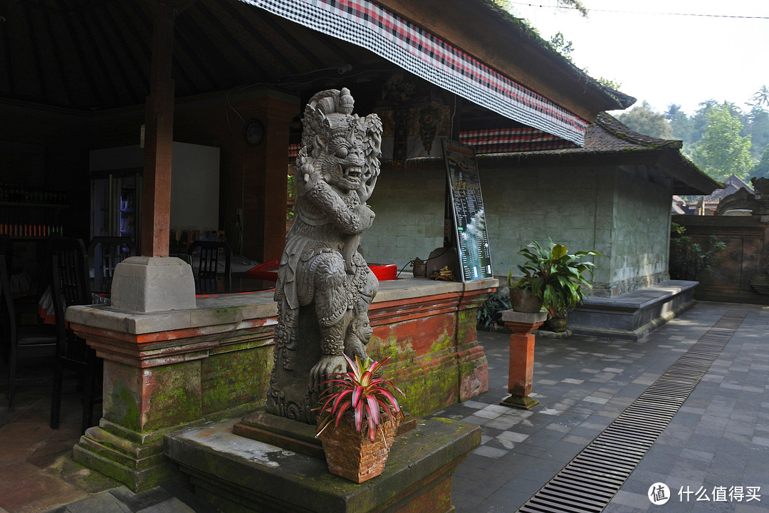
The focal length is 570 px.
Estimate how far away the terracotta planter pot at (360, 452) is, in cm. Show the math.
Opposite edges: (319, 435), (395, 435)
Actual size ≈ 29.4 cm
Size in pixels = 395 − 319 = 76 px
Distance = focal length × actual size / size in pixels = 570 × 29.4 / 76 = 220.5 cm
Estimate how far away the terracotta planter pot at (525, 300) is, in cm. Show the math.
Opposite edges: (510, 301), (542, 301)
Actual size ≈ 28.4 cm
Size in pixels = 542 − 510 = 32 px
Distance = focal length × actual size / size in pixels = 570 × 28.4 / 32 = 505.9 cm
